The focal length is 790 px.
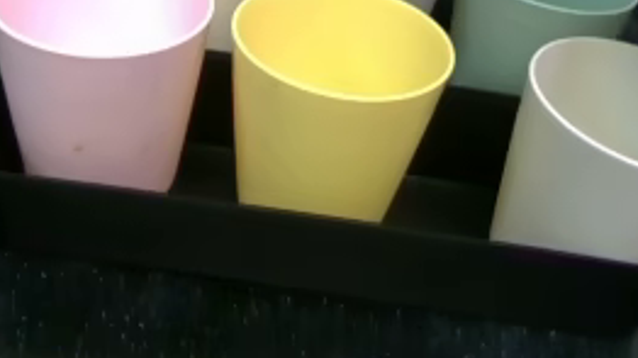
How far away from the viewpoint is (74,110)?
24.9cm

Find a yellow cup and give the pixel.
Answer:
[342, 96]

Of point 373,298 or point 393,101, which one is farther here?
point 373,298

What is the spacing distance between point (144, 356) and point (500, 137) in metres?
0.17

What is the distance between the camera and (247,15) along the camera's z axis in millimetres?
267

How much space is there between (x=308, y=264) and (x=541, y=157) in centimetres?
8.7

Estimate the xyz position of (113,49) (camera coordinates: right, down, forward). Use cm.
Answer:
(-8.0, -5.0, 29.9)

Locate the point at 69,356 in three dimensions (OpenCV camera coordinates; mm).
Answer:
(-80, 56, 258)

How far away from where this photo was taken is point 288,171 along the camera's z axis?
0.27 meters

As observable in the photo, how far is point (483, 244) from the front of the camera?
0.27 m

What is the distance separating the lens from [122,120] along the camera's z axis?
0.26 m

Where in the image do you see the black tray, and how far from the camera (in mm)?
(256, 252), 278 mm

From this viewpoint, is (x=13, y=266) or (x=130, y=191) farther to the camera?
(x=13, y=266)

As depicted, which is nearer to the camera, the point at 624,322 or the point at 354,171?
the point at 354,171

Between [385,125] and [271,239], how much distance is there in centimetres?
5.7

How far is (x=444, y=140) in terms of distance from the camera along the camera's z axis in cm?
34.0

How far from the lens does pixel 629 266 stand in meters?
0.27

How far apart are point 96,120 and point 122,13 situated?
6.1cm

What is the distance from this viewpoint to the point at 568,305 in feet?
0.95
